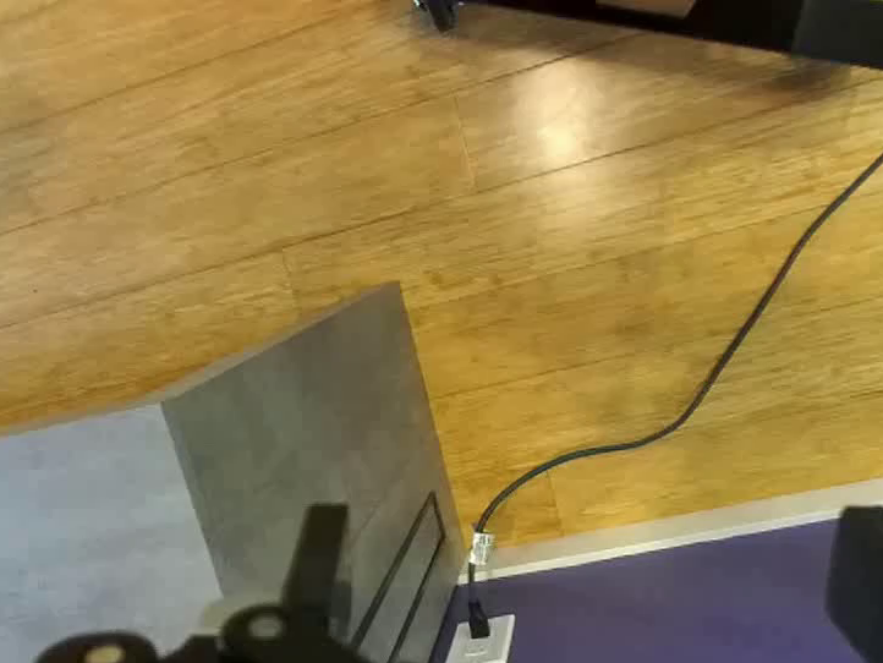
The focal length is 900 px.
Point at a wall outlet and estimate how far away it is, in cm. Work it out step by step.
Position in the image: (476, 656)
Edge pixels: (449, 650), (511, 639)
Span in the image = √((511 - 449)² + (650 - 639)²) = 63 px
Actual span ≈ 7.9 cm
Distance = focal length × actual span / span in the image = 900 × 7.9 / 63 = 112.9 cm
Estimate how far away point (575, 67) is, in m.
1.118
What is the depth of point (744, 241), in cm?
115.4
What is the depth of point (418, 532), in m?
1.138
